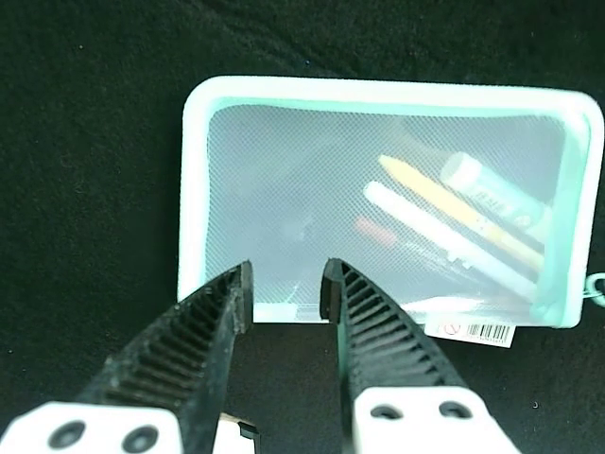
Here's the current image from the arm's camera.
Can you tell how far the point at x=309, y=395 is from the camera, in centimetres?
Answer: That's 24.8 centimetres.
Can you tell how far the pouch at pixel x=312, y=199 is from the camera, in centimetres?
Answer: That's 23.2 centimetres.
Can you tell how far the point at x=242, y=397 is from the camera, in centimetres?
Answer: That's 25.5 centimetres.
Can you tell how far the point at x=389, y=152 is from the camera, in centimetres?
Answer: That's 22.8 centimetres.
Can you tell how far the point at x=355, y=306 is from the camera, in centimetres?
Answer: That's 11.2 centimetres.
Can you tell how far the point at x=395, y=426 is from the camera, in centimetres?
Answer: That's 7.3 centimetres.
